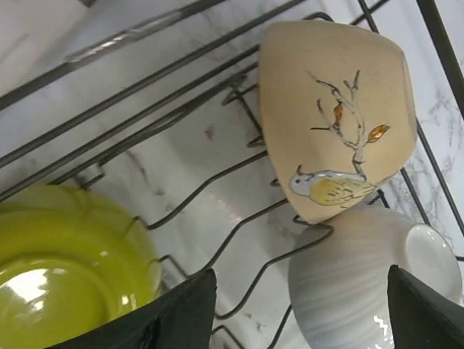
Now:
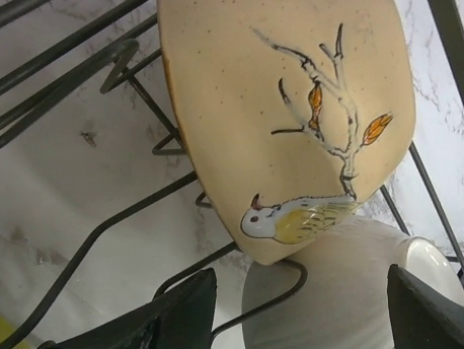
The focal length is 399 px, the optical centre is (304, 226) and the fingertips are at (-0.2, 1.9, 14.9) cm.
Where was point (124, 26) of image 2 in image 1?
[240, 66]
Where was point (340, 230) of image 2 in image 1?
[364, 210]
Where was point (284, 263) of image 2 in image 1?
[321, 224]
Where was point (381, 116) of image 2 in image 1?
[380, 125]
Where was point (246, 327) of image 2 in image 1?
[291, 265]
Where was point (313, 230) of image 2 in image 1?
[336, 197]
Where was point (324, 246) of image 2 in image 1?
[349, 217]
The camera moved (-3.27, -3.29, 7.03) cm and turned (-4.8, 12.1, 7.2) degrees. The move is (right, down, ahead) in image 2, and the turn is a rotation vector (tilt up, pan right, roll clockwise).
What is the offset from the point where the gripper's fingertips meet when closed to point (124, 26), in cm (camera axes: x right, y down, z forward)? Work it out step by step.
Match in image 1: (240, 66)
Lens distortion: small
Without the rotation = (240, 66) rotated by (4.8, -12.1, -7.2) degrees = (120, 30)
Shift in x = 120 − 124 = -4 px, too small to triangulate
Estimated depth ≈ 18.0 cm
Right of the camera ≈ -8.3 cm
Down from the camera ≈ -9.1 cm
From the fingertips = (right, down, depth) − fingertips = (-8.3, -9.1, 18.0) − (-0.2, 1.9, 14.9) = (-8.1, -11.0, 3.1) cm
If I closed now, would that point be between the fingertips? no
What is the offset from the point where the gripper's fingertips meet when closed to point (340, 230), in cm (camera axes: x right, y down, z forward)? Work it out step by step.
Match in image 1: (364, 210)
Lens distortion: small
Without the rotation = (364, 210) rotated by (4.8, -12.1, -7.2) degrees = (275, 174)
Shift in x = 275 − 340 = -65 px
Pixels from centre = 275 − 304 = -29 px
Depth = (focal length × move right − pixels from centre × move ahead) / shift = (399 × (-3.27) − (-29) × 7.03) / (-65) = (-1304.73 − (-203.87)) / (-65) = -1100.86 / (-65) = 16.9 cm
Right of the camera = (x − centre x) × depth / focal length = (340 − 304) × 16.9 / 399 = 1.5 cm
Down from the camera = (y − centre y) × depth / focal length = (230 − 226) × 16.9 / 399 = 0.2 cm
From the fingertips = (right, down, depth) − fingertips = (1.5, 0.2, 16.9) − (-0.2, 1.9, 14.9) = (1.7, -1.7, 2.0) cm
If I closed now, would that point be between the fingertips? no
